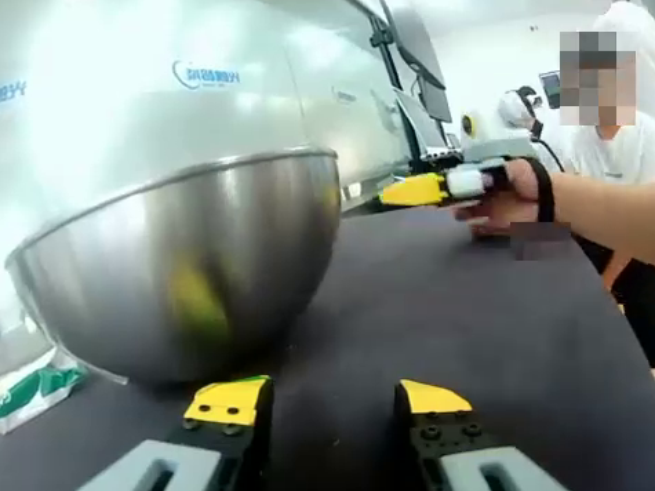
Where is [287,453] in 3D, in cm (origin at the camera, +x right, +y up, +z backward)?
(-1.9, -9.8, -11.2)

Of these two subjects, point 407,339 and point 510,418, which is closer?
point 510,418

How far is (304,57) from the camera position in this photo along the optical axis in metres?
1.105

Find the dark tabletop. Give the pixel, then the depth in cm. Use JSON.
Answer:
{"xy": [483, 313], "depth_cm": 18.6}

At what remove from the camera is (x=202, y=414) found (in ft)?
0.254

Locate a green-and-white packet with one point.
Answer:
[25, 389]

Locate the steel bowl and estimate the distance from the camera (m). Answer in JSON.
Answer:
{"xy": [186, 265], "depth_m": 0.107}

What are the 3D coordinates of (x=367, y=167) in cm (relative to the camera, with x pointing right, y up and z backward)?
(19.9, 39.1, -141.9)

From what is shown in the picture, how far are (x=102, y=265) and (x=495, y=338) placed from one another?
21.2cm

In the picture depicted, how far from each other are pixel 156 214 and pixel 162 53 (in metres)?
0.812

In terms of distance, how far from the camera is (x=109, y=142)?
0.477m

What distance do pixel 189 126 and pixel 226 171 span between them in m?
0.693

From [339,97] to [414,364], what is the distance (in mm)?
1380

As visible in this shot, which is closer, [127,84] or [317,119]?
[127,84]

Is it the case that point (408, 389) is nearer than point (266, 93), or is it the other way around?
point (408, 389)

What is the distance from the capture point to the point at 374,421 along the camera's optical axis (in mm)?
122

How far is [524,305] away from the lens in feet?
0.575

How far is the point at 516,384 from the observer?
0.112m

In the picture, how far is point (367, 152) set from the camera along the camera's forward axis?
1.444 metres

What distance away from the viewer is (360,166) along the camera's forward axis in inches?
53.70
